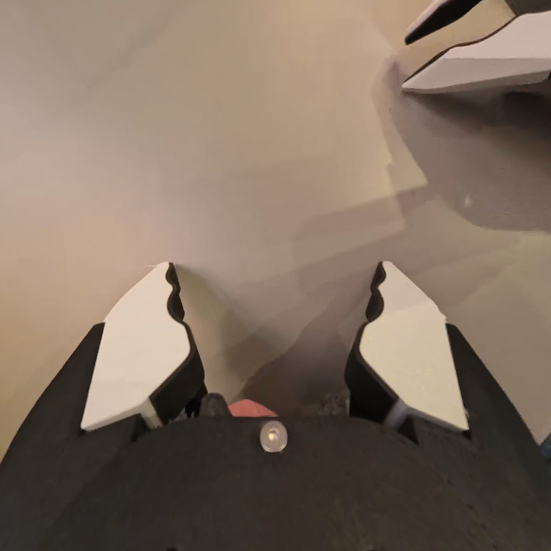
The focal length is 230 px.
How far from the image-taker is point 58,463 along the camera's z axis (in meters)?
0.048

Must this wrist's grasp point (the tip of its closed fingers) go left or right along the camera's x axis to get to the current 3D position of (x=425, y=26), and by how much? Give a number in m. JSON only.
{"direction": "right", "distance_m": 0.083}

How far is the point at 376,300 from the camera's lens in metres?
0.094

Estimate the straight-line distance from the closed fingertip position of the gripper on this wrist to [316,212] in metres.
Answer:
0.037

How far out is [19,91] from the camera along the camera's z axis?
0.145 m

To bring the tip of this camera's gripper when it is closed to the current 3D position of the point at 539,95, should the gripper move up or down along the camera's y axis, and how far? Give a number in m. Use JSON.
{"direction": "up", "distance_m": 0.101}

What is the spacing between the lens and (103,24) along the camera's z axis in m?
0.148

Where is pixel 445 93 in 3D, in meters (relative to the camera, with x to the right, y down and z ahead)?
(0.106, -0.113, 0.144)

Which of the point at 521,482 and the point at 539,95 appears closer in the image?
the point at 521,482

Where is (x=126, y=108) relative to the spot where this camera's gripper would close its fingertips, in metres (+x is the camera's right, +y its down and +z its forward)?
(-0.093, -0.094, 0.001)

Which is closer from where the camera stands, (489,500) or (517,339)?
(489,500)

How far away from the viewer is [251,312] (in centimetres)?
13.6

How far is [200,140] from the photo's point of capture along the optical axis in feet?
0.469

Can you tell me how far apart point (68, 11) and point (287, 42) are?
5.59 inches

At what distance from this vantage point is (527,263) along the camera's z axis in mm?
136

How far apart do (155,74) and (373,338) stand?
0.641ft

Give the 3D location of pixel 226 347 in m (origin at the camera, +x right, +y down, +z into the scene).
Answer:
(-0.029, 0.042, 0.135)

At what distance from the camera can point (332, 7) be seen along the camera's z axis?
0.485 ft

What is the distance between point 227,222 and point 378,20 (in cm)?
16.1

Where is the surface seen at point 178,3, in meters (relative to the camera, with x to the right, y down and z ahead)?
(-0.062, -0.175, 0.148)

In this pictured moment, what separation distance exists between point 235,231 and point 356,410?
12.4 centimetres

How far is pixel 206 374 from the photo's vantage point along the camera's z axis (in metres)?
0.134

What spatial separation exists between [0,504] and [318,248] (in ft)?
0.447

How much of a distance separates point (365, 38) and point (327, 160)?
0.083 meters
